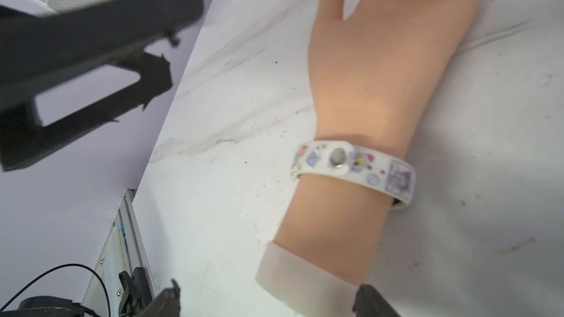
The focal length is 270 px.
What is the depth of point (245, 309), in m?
0.210
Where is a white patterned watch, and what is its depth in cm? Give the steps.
Location: (341, 160)
Opposite edges: (296, 153), (414, 188)
Span in the image = √((414 - 296)² + (188 - 153)²) = 123 px
Real span ≈ 5.5 cm
Depth = focal length × real span / span in the image = 270 × 5.5 / 123 = 12.1 cm
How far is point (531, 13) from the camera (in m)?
0.123
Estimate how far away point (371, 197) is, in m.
0.112
